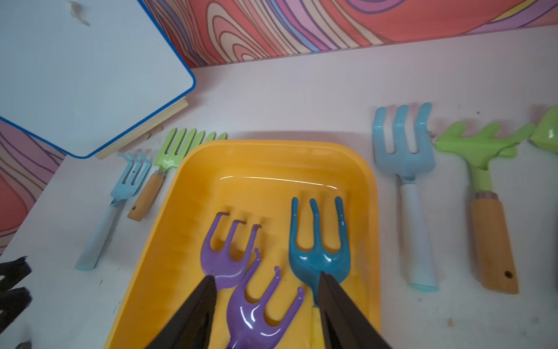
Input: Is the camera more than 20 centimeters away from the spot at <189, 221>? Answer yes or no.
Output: Yes.
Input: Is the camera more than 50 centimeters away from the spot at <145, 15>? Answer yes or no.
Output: No.
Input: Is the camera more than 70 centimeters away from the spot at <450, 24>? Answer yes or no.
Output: No.
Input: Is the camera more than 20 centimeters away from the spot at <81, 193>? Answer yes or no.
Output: Yes.
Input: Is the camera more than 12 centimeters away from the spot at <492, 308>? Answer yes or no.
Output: Yes.
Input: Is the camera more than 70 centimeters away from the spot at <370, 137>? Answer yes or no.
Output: No.
